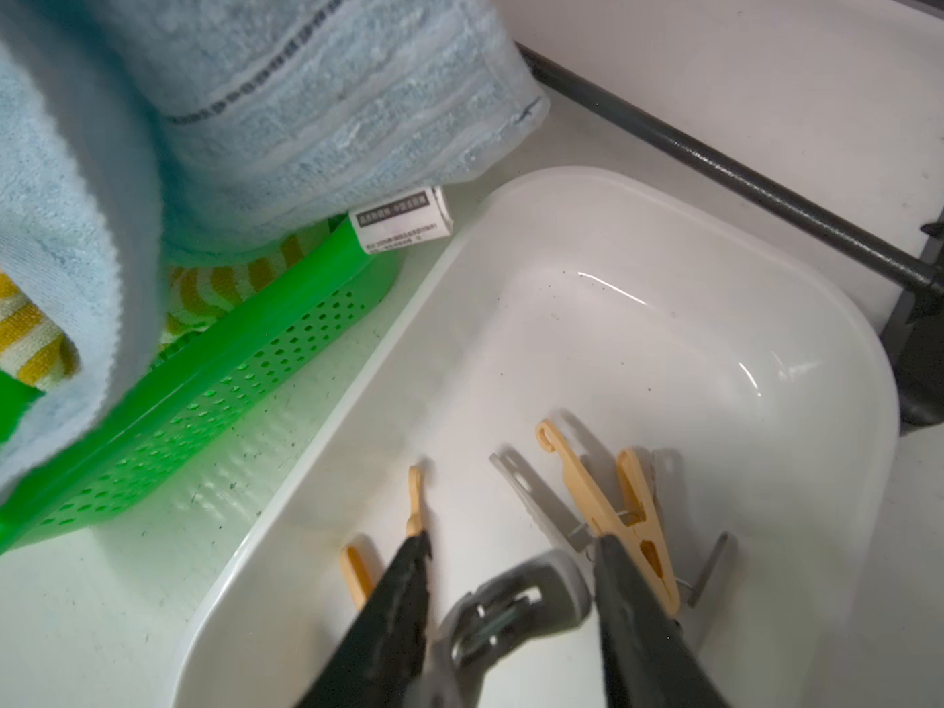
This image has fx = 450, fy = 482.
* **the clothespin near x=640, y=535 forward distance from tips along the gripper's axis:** 5.5cm
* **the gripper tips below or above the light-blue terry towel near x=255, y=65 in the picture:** below
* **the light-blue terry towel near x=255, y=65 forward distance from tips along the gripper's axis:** 4.7cm
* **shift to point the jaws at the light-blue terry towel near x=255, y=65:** left: 5.7cm, then up: 8.7cm
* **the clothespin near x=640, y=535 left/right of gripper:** right
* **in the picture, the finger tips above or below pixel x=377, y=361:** below
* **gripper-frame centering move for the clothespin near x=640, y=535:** right: 4.9cm, then down: 6.5cm
